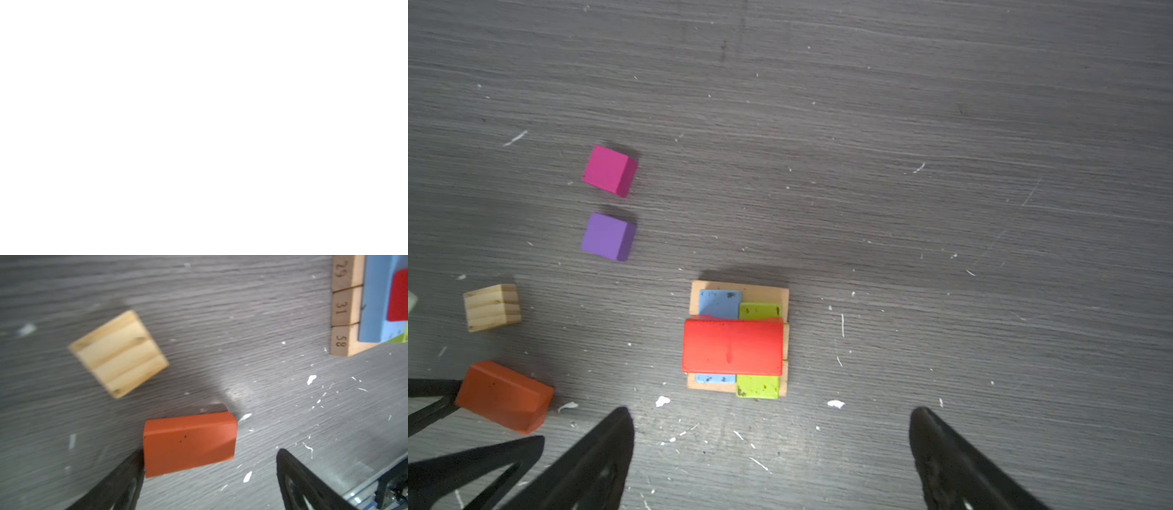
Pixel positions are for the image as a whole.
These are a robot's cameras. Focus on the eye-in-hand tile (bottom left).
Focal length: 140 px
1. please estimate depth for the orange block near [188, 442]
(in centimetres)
about 8.9 centimetres
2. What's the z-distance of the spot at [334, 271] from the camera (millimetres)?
about 111 millimetres
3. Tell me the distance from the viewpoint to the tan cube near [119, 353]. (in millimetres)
about 67 millimetres
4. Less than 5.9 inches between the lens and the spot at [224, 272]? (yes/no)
yes
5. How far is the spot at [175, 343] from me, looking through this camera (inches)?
about 3.4 inches
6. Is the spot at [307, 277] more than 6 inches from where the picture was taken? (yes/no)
no
